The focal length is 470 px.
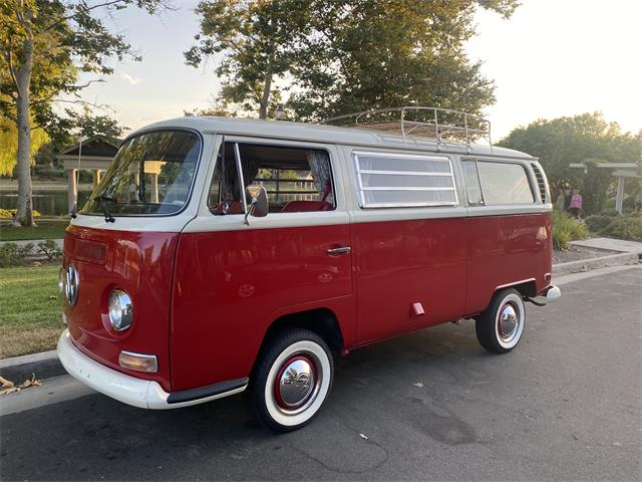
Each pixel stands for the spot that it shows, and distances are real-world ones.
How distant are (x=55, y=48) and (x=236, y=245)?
18.1 meters

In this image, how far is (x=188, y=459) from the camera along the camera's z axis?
3.04 m

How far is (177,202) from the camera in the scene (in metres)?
2.95

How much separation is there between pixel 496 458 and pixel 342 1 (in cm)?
1355

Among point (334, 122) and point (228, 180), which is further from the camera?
point (334, 122)

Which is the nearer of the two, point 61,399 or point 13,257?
point 61,399

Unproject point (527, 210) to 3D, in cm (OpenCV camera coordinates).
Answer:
(234, -35, 535)

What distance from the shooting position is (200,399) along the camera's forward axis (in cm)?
287

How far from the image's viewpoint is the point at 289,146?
345cm

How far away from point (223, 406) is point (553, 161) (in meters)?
36.4

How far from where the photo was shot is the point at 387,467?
3.03 metres

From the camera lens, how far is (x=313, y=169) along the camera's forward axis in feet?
12.4

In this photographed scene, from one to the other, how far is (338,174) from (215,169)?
1.06 meters

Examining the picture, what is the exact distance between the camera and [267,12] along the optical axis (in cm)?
1424

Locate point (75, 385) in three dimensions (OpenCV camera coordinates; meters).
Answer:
(-2.15, 1.26, 4.12)

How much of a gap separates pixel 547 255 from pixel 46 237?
1472cm

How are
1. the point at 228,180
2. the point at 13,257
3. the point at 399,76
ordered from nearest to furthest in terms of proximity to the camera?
the point at 228,180 < the point at 13,257 < the point at 399,76

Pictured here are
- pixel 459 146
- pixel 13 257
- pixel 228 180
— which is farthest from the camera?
pixel 13 257

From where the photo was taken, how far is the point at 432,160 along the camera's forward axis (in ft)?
14.8

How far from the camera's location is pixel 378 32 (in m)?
12.8

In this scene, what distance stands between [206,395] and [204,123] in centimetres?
173

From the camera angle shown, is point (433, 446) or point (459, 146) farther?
point (459, 146)

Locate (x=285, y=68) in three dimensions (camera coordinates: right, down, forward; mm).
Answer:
(-1088, -5254, 14359)
